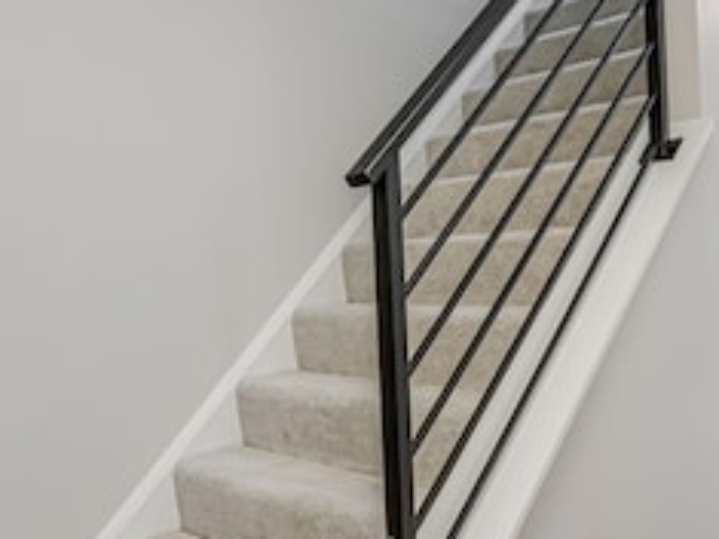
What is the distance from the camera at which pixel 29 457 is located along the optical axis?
1.88 metres

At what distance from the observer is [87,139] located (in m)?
2.02

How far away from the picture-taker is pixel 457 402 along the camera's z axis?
6.29ft

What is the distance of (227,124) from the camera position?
92.4 inches

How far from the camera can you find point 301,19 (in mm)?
2580

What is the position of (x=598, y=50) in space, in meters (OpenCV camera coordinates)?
(0.80, -0.75, 2.96)

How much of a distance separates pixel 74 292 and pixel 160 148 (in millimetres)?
467

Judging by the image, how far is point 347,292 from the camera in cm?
263

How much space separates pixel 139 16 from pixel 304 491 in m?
1.30

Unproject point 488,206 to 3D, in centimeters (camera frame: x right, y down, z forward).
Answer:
(38, -19, 258)

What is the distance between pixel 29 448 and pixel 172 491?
432 mm

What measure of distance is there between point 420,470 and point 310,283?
90cm

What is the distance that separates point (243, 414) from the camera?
2.30 metres

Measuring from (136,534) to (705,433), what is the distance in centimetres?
150

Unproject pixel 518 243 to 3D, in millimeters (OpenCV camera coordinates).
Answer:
(411, -64, 2262)

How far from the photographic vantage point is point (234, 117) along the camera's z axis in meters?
2.37

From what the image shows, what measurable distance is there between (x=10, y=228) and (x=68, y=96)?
14.5 inches

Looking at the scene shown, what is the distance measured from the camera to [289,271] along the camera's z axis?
252cm
